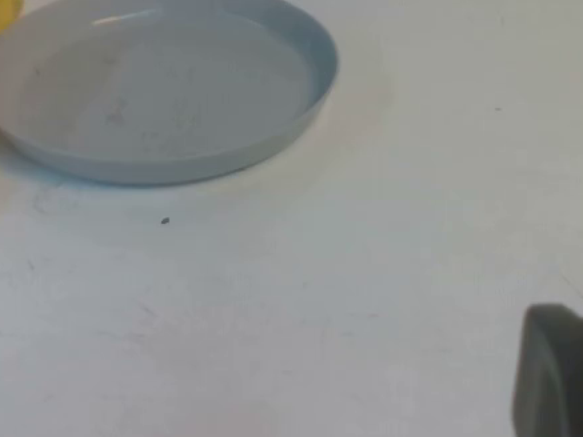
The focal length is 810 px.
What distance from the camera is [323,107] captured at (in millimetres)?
448

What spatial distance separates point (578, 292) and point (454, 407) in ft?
0.280

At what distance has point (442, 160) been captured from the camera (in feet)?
1.354

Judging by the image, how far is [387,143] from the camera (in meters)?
0.423

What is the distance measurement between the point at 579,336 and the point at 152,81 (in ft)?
1.267

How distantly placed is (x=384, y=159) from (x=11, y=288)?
0.190 metres

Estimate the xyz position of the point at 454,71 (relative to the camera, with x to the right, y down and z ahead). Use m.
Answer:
(0.097, -0.088, 0.483)

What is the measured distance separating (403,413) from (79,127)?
233 millimetres

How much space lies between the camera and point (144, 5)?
20.42 inches

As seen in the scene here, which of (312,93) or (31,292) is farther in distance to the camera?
(312,93)

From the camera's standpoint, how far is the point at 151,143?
0.414 metres

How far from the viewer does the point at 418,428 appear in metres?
0.289

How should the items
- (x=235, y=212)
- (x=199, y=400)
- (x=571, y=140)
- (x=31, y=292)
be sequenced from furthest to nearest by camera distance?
1. (x=571, y=140)
2. (x=235, y=212)
3. (x=31, y=292)
4. (x=199, y=400)

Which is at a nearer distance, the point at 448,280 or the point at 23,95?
the point at 448,280

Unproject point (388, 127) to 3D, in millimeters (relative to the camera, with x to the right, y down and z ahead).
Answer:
(52, -49, 435)

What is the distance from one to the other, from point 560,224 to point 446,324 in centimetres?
8.9

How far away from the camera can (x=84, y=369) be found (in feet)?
1.000

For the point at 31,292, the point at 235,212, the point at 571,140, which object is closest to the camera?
the point at 31,292

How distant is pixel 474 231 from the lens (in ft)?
1.217

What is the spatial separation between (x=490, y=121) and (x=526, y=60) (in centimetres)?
7.6

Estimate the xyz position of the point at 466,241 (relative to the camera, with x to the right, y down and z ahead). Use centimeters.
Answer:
(7.8, 1.0, 36.5)

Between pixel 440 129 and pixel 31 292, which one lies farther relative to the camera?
pixel 440 129

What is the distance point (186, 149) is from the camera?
16.16 inches
